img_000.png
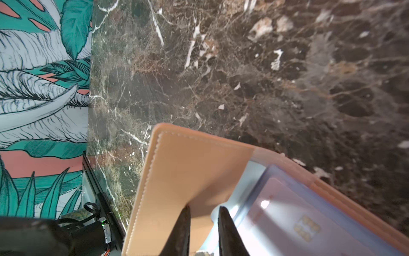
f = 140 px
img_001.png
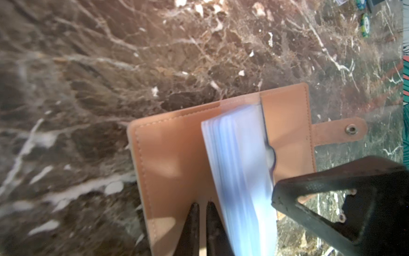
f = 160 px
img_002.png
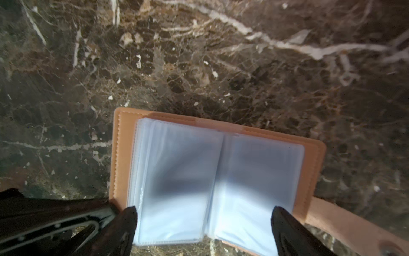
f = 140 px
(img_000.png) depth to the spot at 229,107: 121 millimeters.
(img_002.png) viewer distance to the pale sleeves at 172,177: 114 millimeters.
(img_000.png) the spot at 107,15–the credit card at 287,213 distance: 436 millimeters.
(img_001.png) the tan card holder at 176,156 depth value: 93 millimeters.
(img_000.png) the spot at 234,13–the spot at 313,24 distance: 60 millimeters.
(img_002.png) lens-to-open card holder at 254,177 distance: 113 millimeters.
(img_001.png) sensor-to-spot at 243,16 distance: 125 millimeters.
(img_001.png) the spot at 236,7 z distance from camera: 121 millimeters.
